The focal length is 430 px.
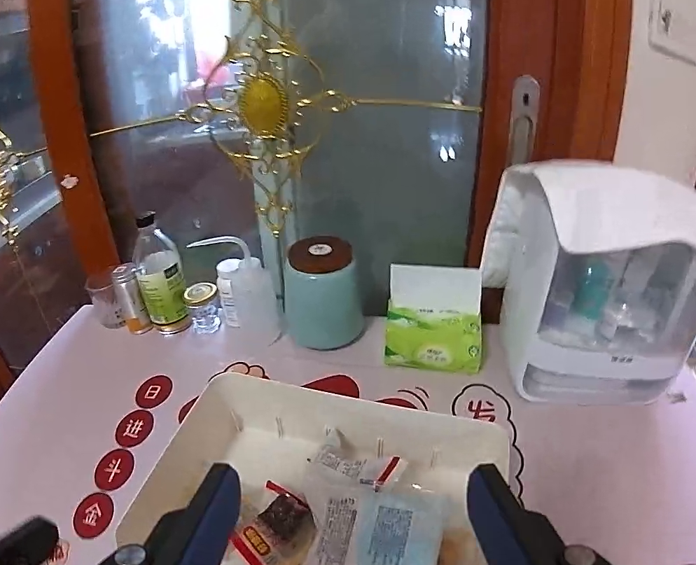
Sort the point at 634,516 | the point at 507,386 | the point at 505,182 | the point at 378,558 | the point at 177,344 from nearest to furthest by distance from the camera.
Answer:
1. the point at 378,558
2. the point at 634,516
3. the point at 505,182
4. the point at 507,386
5. the point at 177,344

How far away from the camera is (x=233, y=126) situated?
0.564 m

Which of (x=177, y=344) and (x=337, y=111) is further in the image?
(x=177, y=344)

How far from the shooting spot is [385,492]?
32.6 centimetres

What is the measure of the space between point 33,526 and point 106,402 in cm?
49.0

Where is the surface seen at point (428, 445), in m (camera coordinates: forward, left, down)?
(0.407, -0.082, 0.164)

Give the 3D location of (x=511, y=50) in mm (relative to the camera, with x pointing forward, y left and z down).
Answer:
(460, -201, -304)

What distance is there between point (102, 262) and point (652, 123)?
35.34 inches

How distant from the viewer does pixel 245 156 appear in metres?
0.584

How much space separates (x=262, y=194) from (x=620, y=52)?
0.539m

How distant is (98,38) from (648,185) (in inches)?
29.80

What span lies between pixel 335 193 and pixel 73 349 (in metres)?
0.505

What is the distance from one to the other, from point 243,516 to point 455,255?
1.553 feet

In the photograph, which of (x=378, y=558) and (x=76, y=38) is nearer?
(x=378, y=558)

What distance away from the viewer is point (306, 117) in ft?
1.821

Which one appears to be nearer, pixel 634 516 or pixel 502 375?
pixel 634 516

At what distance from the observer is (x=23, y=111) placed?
594mm

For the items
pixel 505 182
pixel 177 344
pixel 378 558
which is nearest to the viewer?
pixel 378 558

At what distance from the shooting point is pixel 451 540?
314 mm

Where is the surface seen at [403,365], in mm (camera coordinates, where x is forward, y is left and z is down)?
(567, -75, 112)

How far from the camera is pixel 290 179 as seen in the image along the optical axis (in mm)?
605

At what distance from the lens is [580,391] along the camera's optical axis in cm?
48.1

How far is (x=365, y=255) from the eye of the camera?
0.661 meters
